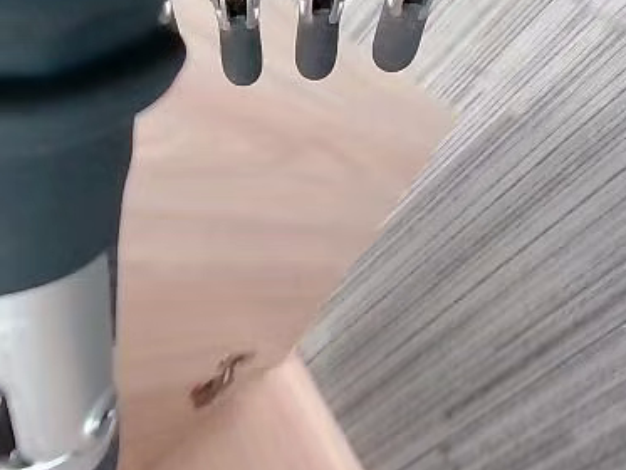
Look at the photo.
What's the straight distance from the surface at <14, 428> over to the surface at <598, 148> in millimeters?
613 millimeters.
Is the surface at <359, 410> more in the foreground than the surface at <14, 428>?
No.
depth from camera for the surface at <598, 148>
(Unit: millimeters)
581 millimeters.
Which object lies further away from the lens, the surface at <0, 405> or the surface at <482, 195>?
The surface at <482, 195>.
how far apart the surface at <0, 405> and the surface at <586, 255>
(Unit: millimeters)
607 millimeters.
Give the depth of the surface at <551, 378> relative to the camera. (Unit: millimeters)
603 millimeters.
